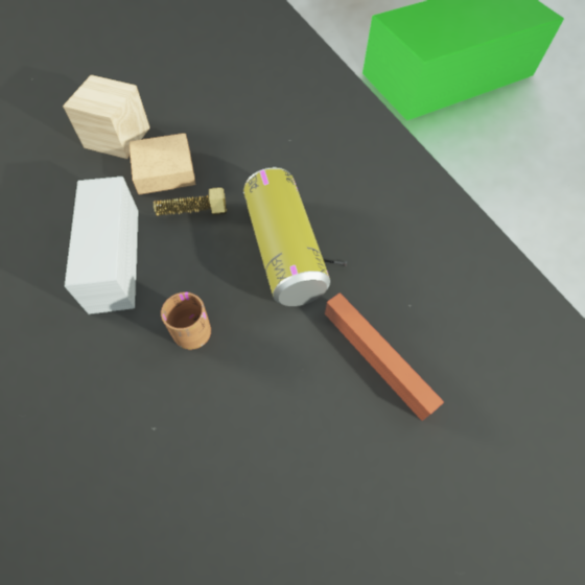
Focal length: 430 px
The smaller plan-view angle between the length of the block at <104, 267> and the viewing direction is 11°.
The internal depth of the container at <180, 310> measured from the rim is 3.8 centimetres.
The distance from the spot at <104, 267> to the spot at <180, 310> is 7.2 centimetres.
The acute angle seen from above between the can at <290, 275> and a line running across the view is 75°.
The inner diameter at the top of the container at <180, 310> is 3.2 centimetres.
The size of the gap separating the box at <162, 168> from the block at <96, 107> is 0.7 centimetres.
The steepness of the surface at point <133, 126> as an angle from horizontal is 90°.
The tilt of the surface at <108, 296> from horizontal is 90°.
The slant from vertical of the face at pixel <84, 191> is 90°.
